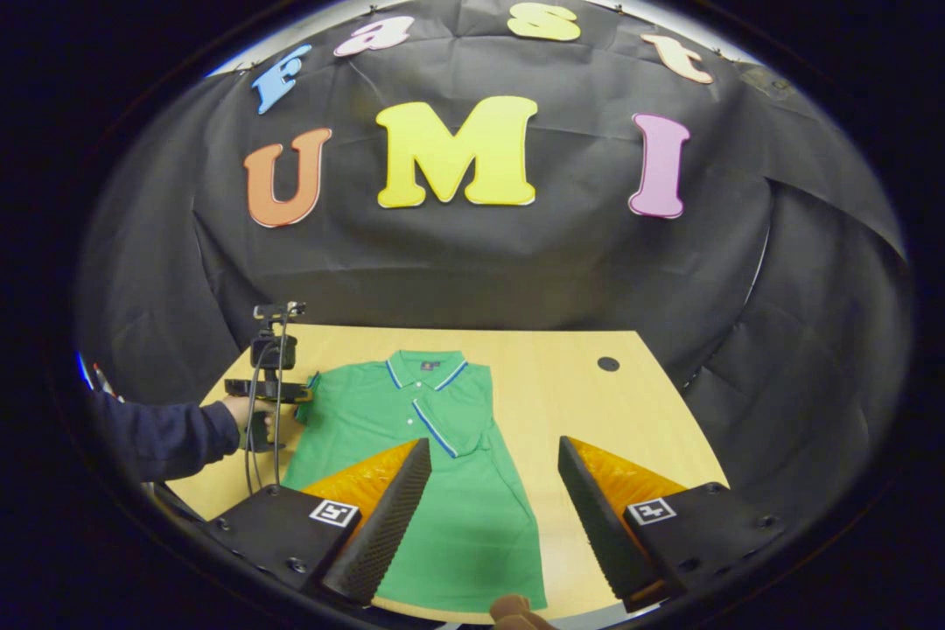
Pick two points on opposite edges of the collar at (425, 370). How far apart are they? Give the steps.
True size ≈ 16.0 cm
Edge pixels: (388, 370), (462, 371)
Apparent size = √((462 - 388)² + (371 - 370)²) = 74 px
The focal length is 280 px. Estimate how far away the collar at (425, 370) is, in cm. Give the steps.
Distance from the camera = focal length · true size / apparent size = 280 · 16.0 / 74 = 60.5 cm
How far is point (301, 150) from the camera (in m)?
0.450
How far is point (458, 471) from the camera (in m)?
0.371
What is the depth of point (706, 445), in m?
0.368
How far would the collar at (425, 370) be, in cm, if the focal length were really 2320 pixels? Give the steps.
Distance from the camera = focal length · true size / apparent size = 2320 · 16.0 / 74 = 501.6 cm
